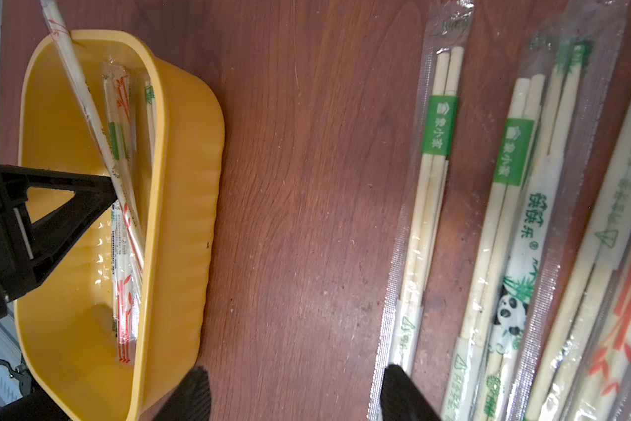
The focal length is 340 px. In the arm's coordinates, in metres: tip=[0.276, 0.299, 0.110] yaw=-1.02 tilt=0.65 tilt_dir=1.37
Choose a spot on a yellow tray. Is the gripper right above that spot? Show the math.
Yellow tray: pixel (103, 391)
Going straight down, the gripper lands at: (389, 296)
Offset right in the picture ≈ -0.209 m
Offset up in the picture ≈ -0.094 m
Picture right, in the arm's axes = (cos(yaw), sin(yaw)) = (cos(-1.02), sin(-1.02)) = (0.523, -0.852)
Picture up, in the arm's axes = (-sin(yaw), cos(yaw)) = (0.852, 0.523)
Move = offset right · picture right + offset up · picture up = -0.209 · (0.523, -0.852) + (-0.094) · (0.852, 0.523) = (-0.189, 0.129) m
Goal = tip + move = (0.276, 0.299) + (-0.189, 0.129) = (0.087, 0.428) m
Distance to move = √((-0.189)² + 0.129²) = 0.229 m
Lined up (within 0.02 m)? 0.229 ≥ 0.02, so no
